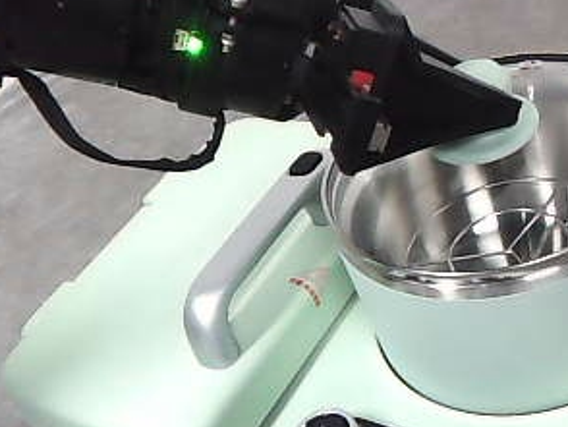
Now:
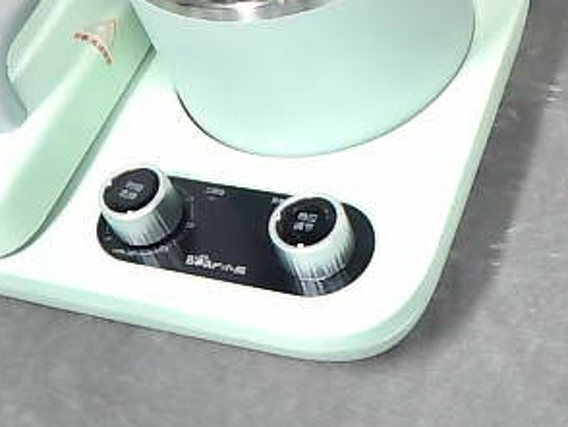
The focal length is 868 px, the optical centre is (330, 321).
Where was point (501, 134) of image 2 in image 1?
out of view
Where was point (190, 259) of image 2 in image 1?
out of view
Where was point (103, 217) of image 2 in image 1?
out of view
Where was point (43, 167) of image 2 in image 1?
[247, 401]
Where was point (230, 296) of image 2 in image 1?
out of view
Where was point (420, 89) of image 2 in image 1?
out of view
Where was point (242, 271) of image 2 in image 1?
out of view
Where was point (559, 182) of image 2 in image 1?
out of view
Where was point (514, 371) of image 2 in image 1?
out of view
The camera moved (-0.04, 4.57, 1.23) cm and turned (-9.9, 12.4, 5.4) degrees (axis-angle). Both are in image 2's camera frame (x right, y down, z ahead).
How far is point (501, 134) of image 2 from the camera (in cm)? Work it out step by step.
In image 1: out of view, so can't triangulate
Estimated depth: about 46.0 cm
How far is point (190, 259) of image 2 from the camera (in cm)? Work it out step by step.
In image 1: out of view, so can't triangulate
Estimated depth: about 38.5 cm
